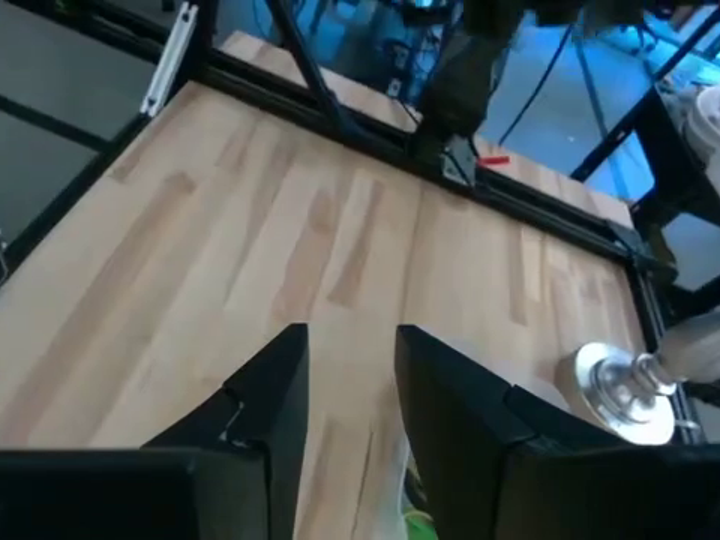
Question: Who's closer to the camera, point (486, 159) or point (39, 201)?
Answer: point (486, 159)

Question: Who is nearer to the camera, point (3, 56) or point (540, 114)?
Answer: point (3, 56)

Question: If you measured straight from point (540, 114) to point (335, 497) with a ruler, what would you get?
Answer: 290 centimeters

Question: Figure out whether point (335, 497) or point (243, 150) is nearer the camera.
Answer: point (335, 497)

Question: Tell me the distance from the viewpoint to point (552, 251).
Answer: 75 centimeters

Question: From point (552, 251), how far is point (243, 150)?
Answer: 47 centimeters

